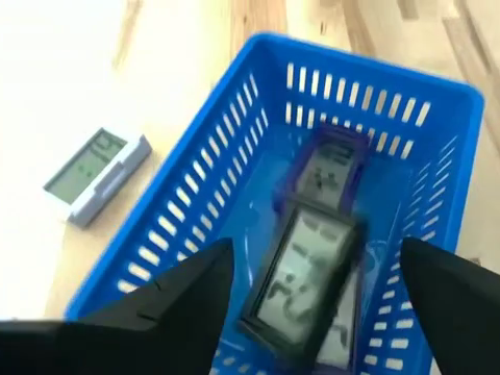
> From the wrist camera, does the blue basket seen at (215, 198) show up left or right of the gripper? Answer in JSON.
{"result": "left"}
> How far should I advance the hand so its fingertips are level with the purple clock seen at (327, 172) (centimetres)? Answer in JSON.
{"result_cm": 7.5}
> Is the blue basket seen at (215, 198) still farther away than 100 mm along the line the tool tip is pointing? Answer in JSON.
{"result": false}
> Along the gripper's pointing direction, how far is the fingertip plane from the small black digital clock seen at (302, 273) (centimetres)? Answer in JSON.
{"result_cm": 2.6}
